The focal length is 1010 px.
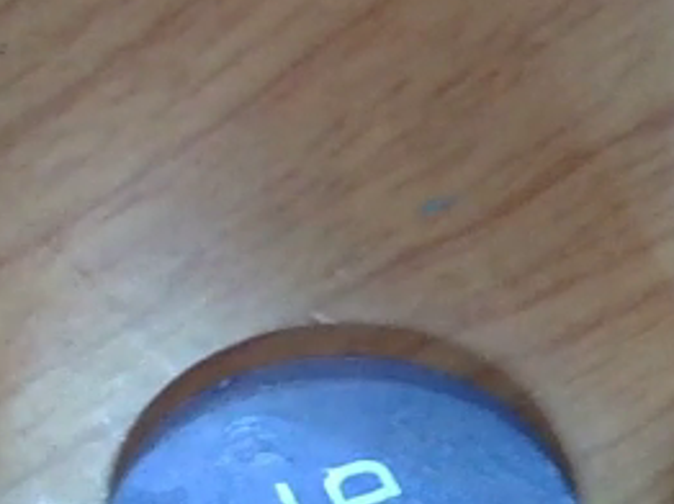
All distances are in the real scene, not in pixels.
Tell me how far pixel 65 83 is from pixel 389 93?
26mm

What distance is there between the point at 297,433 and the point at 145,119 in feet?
0.102

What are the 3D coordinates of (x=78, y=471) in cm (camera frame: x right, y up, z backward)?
(-2.5, -2.1, -9.8)

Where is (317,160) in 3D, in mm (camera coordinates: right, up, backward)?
(-2, 8, -83)

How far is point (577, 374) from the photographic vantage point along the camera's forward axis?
9.3 cm

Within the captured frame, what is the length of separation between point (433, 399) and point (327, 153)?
24 millimetres

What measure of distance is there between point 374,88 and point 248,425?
3.3 centimetres

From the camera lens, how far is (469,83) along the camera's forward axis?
8.0 cm

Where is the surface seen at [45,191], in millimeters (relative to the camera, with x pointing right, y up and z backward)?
(-24, 5, -84)

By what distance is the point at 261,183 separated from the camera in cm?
8.4

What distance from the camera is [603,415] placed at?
9.6 cm

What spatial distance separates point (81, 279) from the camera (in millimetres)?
88

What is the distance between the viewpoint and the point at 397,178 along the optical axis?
0.084m

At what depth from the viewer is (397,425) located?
9.2 centimetres

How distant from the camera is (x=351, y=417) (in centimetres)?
9.1

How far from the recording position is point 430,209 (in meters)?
0.085
